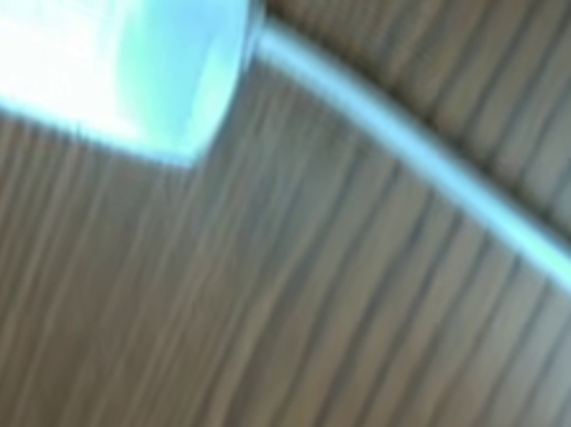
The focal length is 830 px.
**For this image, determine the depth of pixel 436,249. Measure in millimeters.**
222 millimeters

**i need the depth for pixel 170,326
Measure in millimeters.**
237 millimeters

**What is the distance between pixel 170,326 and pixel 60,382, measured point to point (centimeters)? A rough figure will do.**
4 centimeters

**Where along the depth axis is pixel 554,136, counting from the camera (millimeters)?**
209 millimeters

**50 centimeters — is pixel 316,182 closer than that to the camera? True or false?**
true

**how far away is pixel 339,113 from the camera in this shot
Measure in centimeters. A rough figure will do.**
21 centimeters

